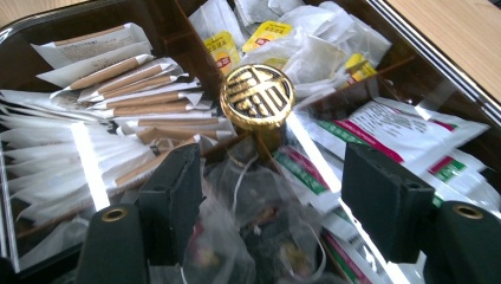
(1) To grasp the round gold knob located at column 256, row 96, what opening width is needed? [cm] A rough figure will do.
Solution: 3
